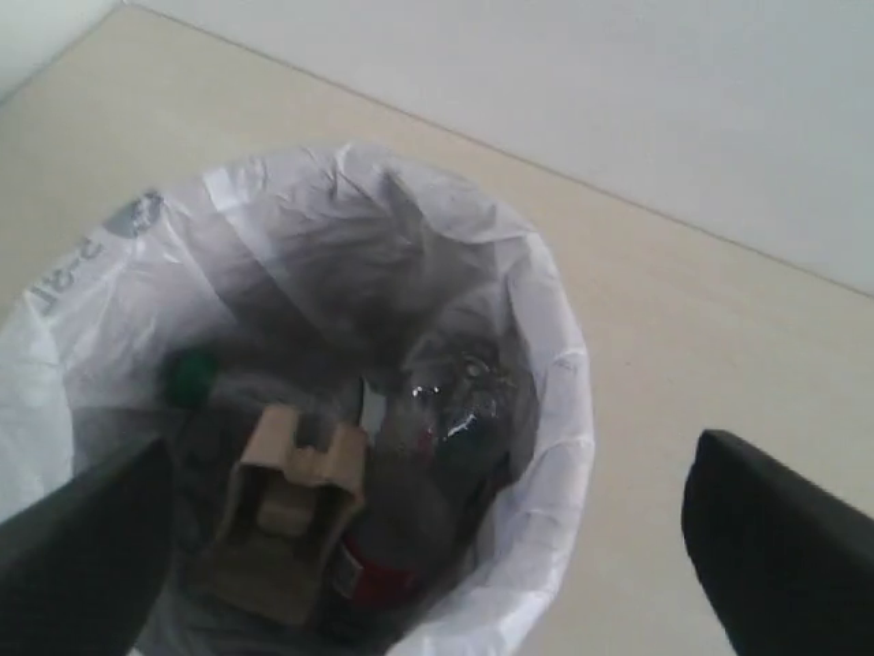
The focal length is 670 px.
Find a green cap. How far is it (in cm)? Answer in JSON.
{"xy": [193, 376], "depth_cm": 38.0}
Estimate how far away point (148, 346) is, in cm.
35.3
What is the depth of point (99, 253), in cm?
31.8
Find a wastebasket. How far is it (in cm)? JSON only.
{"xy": [553, 412], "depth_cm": 24.2}
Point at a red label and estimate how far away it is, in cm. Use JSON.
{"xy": [389, 571], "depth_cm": 34.9}
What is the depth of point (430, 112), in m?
0.63
